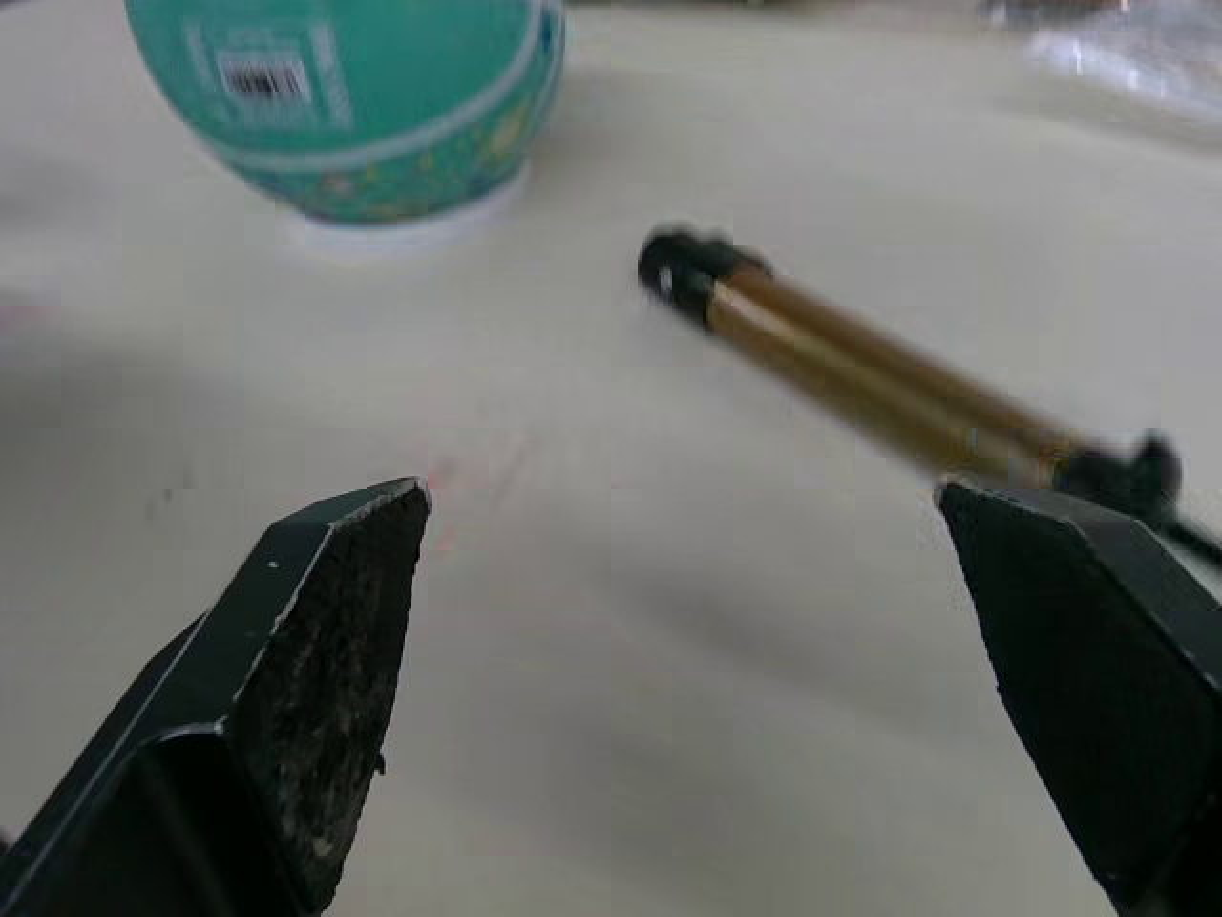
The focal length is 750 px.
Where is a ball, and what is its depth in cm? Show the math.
Location: (363, 109)
Opposite edges: (178, 111), (547, 111)
Apparent size = 547 − 178 = 369 px
Real size ≈ 14.5 cm
Distance = focal length × real size ÷ apparent size = 750 × 14.5 ÷ 369 = 29.5 cm
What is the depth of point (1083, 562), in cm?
7.0
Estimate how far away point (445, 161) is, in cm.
29.9
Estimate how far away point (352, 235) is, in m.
0.368
